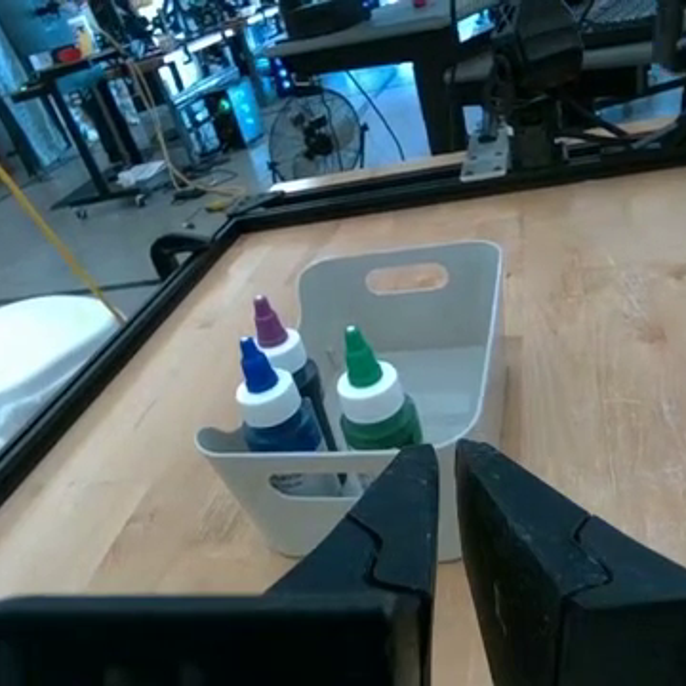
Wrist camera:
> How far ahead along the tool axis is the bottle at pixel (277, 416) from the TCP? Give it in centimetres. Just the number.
15.6
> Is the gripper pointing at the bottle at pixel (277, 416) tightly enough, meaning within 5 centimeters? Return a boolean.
False
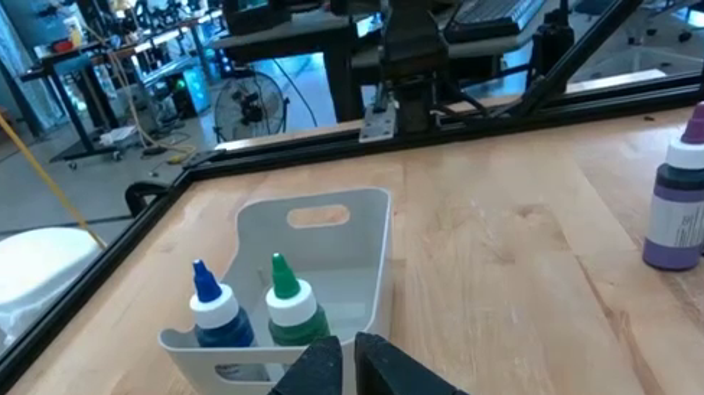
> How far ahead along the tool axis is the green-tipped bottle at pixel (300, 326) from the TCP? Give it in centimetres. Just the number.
14.2
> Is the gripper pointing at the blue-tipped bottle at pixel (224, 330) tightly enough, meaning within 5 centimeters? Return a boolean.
False
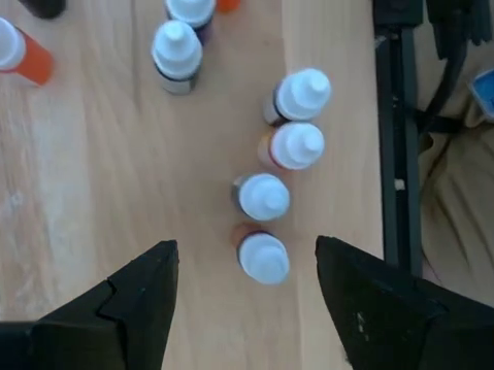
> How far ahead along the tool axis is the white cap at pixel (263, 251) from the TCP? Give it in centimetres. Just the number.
0.7
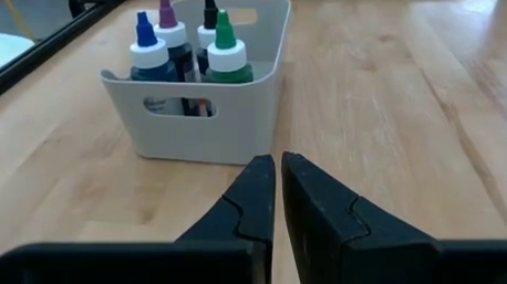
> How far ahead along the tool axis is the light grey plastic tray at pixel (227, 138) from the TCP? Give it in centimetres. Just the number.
15.2
